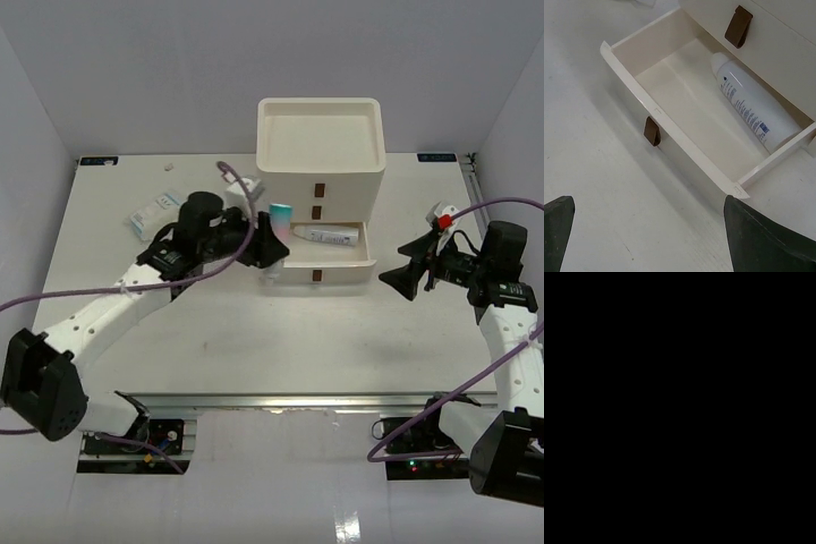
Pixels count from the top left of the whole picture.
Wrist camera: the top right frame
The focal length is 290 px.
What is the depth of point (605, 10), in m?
0.505
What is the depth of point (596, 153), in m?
0.393
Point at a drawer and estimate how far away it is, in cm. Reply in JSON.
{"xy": [679, 91], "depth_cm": 42.0}
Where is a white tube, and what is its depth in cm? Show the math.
Position in the image: (756, 102)
Edges: (736, 109), (763, 87)
Size in the image = √((763 − 736)² + (109 − 87)²) = 35 px
True size ≈ 4.5 cm
Distance from the camera = focal length × true size / size in the image = 290 × 4.5 / 35 = 37.3 cm
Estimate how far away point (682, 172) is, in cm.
36.3
